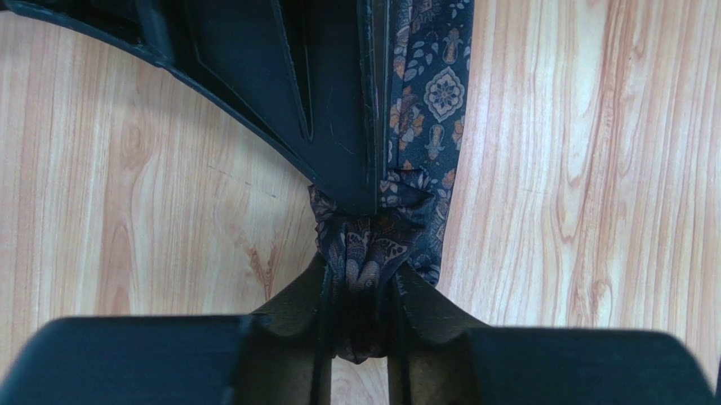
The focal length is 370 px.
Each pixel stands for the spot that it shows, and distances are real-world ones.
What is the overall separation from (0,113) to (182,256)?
3.79 inches

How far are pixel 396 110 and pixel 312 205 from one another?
47mm

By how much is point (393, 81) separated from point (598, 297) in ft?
0.42

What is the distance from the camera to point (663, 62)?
0.508 ft

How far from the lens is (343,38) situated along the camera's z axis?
0.09 metres

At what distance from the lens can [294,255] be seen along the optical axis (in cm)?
15.6

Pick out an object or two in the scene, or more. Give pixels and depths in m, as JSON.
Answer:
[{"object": "patterned fabric", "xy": [373, 244], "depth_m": 0.120}]

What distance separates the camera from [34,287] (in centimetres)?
15.5

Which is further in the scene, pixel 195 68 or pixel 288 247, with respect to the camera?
pixel 288 247

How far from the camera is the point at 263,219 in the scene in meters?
0.15

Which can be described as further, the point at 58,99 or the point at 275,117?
the point at 58,99

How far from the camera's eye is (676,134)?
15.6cm

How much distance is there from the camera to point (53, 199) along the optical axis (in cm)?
15.4

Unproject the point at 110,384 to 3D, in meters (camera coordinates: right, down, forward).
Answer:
(-0.022, 0.015, 0.030)

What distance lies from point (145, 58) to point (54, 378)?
0.09 m

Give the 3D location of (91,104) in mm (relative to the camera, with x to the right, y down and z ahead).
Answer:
(-116, -43, 153)

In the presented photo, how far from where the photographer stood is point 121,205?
6.08 inches

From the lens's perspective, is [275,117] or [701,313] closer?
[275,117]
